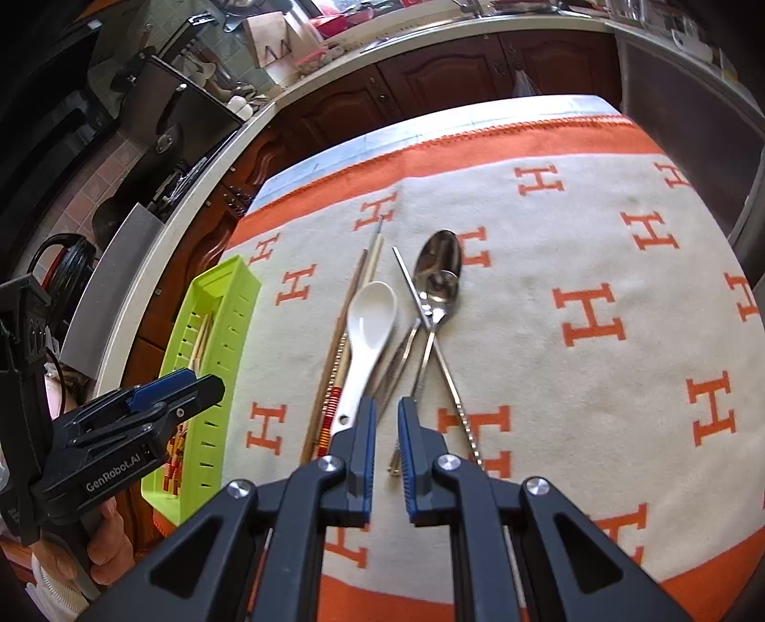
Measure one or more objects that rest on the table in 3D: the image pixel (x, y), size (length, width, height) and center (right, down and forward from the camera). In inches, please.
- metal spoon: [441, 292]; [3.4, 0.9, 0.7]; [1.2, 0.5, 7.7] in

